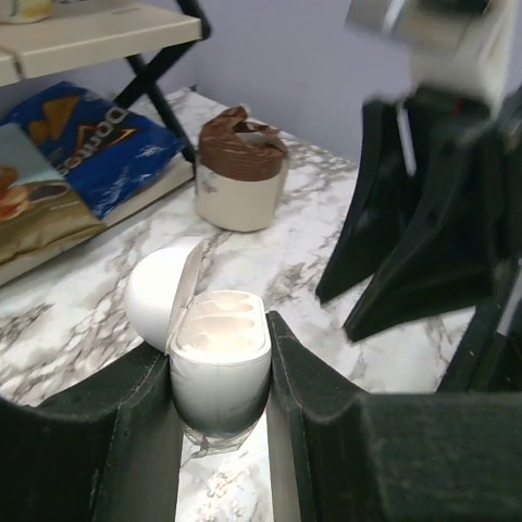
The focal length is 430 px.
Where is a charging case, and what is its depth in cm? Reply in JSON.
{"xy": [212, 334], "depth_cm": 10.4}
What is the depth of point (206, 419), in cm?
9.4
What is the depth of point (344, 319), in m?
0.498
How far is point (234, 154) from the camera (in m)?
0.508
